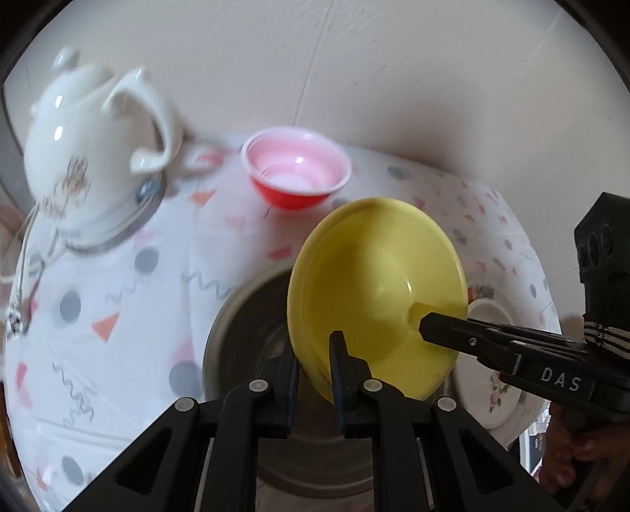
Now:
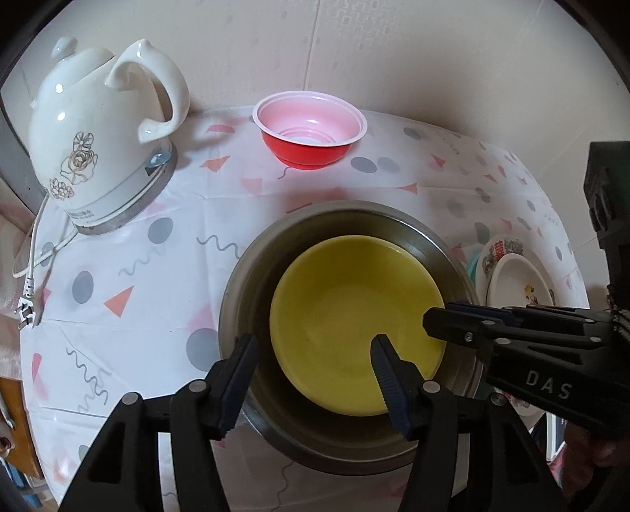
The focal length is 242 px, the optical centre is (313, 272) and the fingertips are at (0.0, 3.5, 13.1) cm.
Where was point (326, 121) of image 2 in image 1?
[312, 161]
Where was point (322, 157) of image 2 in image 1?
[304, 202]
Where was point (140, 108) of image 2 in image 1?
[134, 137]
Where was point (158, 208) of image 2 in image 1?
[145, 237]
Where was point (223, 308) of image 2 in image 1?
[208, 344]
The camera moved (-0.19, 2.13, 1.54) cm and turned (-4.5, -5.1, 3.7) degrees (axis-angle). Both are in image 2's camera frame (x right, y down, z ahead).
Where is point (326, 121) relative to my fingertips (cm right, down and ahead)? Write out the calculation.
Match in image 1: (312, 161)
Lens distortion: too large to triangulate
Depth: about 25.1 cm
Right of the camera: about 1.6 cm
Down from the camera: about -18.3 cm
From the fingertips = (right, down, depth) - fingertips = (1.6, -18.3, 25.1) - (0.0, 3.5, 13.1) = (1.6, -21.8, 12.0) cm
If I closed now, would that point be between the fingertips? no
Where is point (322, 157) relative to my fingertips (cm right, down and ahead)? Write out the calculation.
Match in image 1: (304, 202)
Lens distortion: too large to triangulate
Depth: about 20.8 cm
Right of the camera: about 0.9 cm
Down from the camera: about -10.8 cm
From the fingertips = (right, down, depth) - fingertips = (0.9, -10.8, 20.8) - (0.0, 3.5, 13.1) = (0.9, -14.3, 7.7) cm
If I closed now, would that point be between the fingertips? no
